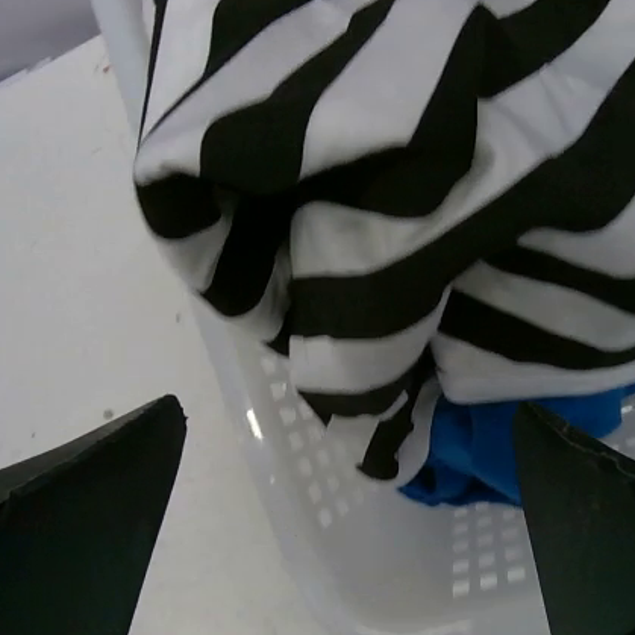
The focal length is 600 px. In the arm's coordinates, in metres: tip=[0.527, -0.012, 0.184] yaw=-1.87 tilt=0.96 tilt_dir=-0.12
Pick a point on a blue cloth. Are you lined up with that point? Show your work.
Blue cloth: pixel (469, 469)
Where the gripper would land if lowered straight down: (387, 407)
Error right in the picture ≈ 0.022 m
Error up in the picture ≈ -0.026 m
Picture right, in the arm's axes = (cos(yaw), sin(yaw)) = (cos(-1.87), sin(-1.87)) = (-0.295, -0.956)
Picture up, in the arm's axes = (-sin(yaw), cos(yaw)) = (0.956, -0.295)
Move = error right * picture right + error up * picture up = 0.022 * (-0.295, -0.956) + (-0.026) * (0.956, -0.295) = (-0.031, -0.013) m
Target = tip + move = (0.527, -0.012) + (-0.031, -0.013) = (0.496, -0.025) m
Length of the move = sqrt((-0.031)^2 + (-0.013)^2) = 0.034 m
Lined up (within 0.02 m)? 0.034 >= 0.02, so no
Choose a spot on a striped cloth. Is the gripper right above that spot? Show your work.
Striped cloth: pixel (466, 188)
Where the gripper would land if lowered straight down: (387, 407)
Error right in the picture ≈ 0.032 m
Error up in the picture ≈ 0.050 m
Picture right, in the arm's axes = (cos(yaw), sin(yaw)) = (cos(-1.87), sin(-1.87)) = (-0.295, -0.956)
Picture up, in the arm's axes = (-sin(yaw), cos(yaw)) = (0.956, -0.295)
Move = error right * picture right + error up * picture up = 0.032 * (-0.295, -0.956) + 0.050 * (0.956, -0.295) = (0.038, -0.045) m
Target = tip + move = (0.527, -0.012) + (0.038, -0.045) = (0.565, -0.057) m
Length of the move = sqrt(0.038^2 + (-0.045)^2) = 0.059 m
Lined up (within 0.02 m)? 0.059 >= 0.02, so no
